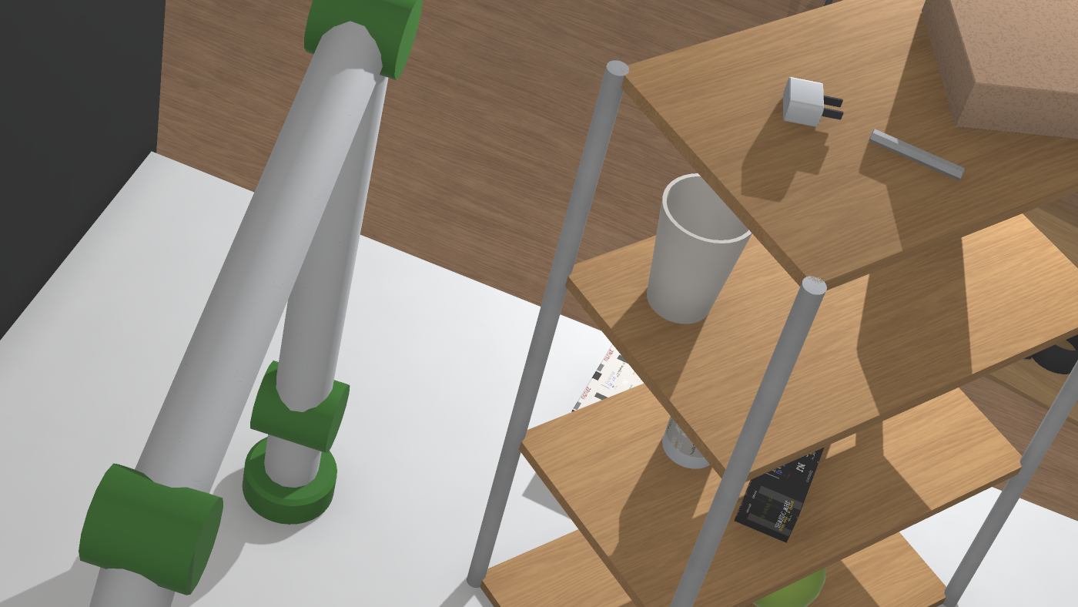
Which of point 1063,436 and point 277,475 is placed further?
point 1063,436

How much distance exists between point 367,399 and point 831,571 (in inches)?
18.09

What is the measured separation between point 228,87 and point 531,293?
63.1 centimetres

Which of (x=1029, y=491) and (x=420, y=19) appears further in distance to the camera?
(x=420, y=19)

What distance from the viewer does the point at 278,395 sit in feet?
5.48

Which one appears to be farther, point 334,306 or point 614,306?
point 334,306

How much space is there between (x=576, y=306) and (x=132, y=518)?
1.92 m

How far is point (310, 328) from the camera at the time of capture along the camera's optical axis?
1.60 meters

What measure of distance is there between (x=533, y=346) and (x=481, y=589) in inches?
12.60

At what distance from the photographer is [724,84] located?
1335mm

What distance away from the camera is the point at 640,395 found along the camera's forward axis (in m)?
1.66

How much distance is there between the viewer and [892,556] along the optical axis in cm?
184.7

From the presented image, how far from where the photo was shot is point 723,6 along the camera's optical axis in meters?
3.65

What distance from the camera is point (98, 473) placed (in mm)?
1759

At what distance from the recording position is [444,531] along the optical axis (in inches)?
70.31

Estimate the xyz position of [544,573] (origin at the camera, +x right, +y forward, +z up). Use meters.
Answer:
(0.004, 1.761, -0.239)

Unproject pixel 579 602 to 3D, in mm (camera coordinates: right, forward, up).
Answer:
(35, 1747, -263)
